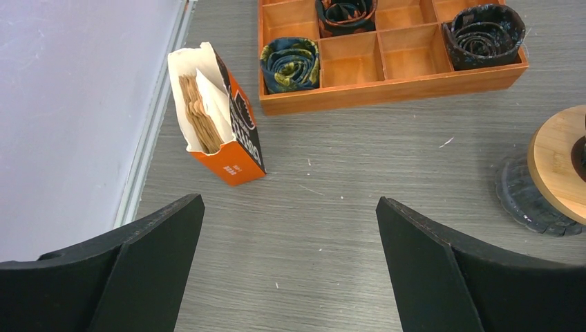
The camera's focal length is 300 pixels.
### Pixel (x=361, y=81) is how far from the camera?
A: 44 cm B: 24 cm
A

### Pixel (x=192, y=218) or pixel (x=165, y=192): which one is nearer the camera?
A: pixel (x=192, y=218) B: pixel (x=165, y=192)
A

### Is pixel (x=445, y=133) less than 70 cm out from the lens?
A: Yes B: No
A

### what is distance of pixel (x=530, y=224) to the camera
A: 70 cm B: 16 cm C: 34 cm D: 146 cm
C

